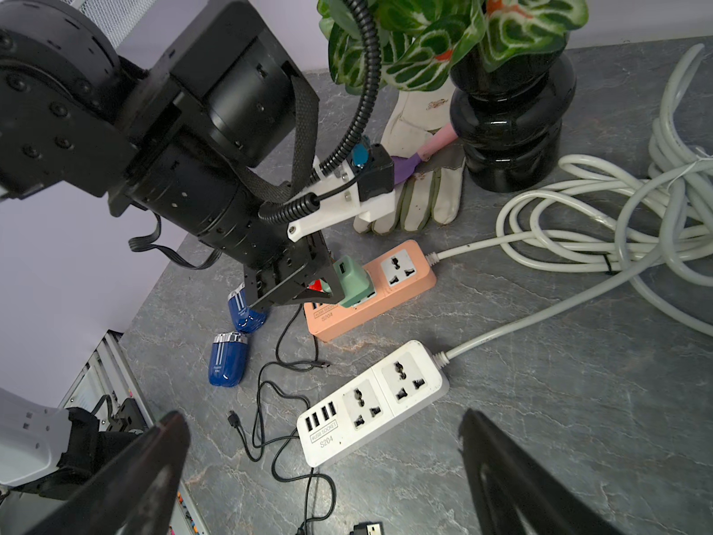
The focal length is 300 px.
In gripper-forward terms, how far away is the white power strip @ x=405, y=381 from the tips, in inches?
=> roughly 5.8 inches
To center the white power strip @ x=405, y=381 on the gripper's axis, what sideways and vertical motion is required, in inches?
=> right 3.2 inches; down 5.5 inches
